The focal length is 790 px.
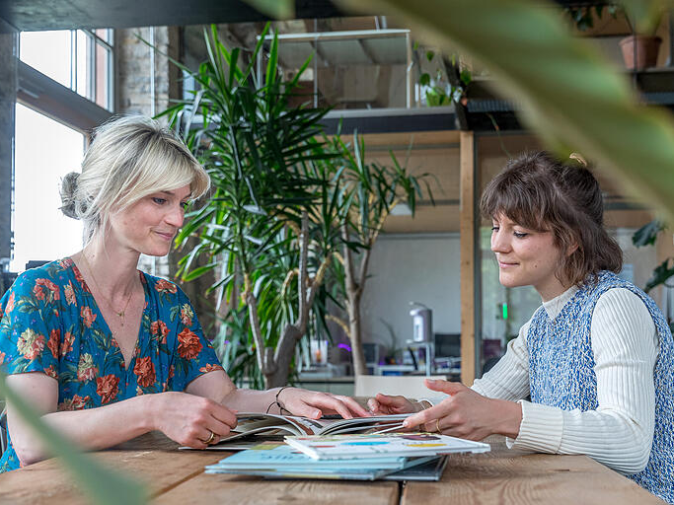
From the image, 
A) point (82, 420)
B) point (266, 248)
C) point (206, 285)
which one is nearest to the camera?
point (82, 420)

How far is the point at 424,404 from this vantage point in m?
1.78

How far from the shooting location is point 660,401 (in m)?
1.55

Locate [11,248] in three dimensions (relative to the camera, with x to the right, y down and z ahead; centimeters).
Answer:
(-182, -2, 441)

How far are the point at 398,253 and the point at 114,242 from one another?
40.7ft

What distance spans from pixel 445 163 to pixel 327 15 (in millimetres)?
5337

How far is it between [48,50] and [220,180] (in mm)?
2686

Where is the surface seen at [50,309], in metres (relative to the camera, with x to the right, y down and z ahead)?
(-0.63, 0.13, 1.74)

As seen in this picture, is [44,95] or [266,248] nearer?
[266,248]

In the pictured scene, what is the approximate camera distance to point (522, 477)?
3.61 ft

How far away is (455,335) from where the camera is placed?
35.5 feet

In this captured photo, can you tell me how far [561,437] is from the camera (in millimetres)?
1336

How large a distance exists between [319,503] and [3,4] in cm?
329

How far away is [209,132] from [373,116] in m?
3.57

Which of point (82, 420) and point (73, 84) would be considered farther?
point (73, 84)

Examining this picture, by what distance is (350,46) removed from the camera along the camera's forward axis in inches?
336

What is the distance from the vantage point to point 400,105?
7822 millimetres

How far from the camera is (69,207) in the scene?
2.08 metres

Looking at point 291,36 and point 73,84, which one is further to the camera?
point 291,36

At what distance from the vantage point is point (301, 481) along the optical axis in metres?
1.01

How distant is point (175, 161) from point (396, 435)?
1.07m

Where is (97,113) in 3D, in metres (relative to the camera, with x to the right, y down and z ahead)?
(-2.07, -1.19, 6.79)

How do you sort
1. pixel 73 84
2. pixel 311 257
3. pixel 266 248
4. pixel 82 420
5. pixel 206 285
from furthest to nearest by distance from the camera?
1. pixel 206 285
2. pixel 73 84
3. pixel 311 257
4. pixel 266 248
5. pixel 82 420
